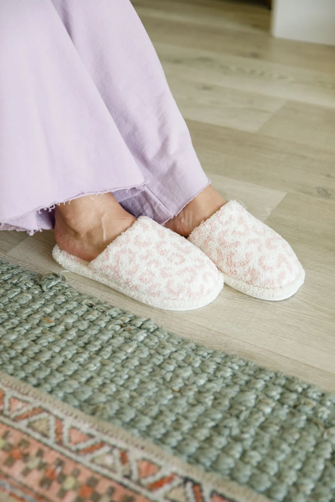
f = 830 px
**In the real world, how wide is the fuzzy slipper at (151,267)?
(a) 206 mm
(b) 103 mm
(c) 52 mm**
b

